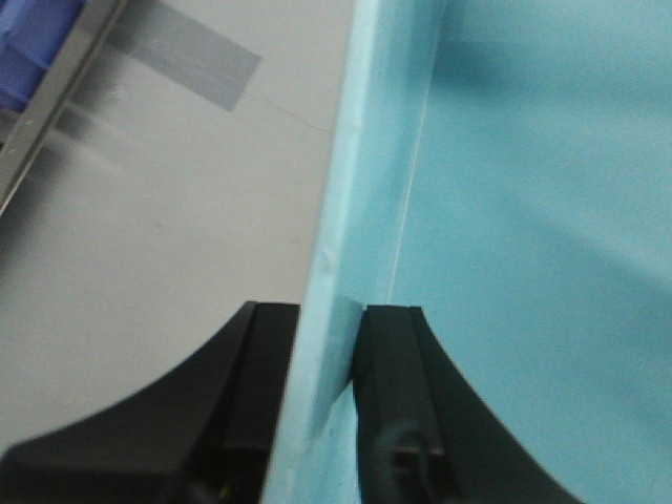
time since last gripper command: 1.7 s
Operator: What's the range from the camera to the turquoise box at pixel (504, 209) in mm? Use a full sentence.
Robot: The turquoise box at pixel (504, 209) appears at a camera distance of 196 mm.
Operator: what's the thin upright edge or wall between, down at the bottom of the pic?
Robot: between the two gripper fingers
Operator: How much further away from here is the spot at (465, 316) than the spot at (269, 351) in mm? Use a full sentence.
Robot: The camera's distance to the spot at (465, 316) is greater than its distance to the spot at (269, 351) by 106 mm.
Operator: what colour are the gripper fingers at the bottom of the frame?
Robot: The gripper fingers are black.
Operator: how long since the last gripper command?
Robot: 1.7 s
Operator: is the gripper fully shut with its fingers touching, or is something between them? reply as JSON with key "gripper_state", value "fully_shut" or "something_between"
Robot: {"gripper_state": "something_between"}
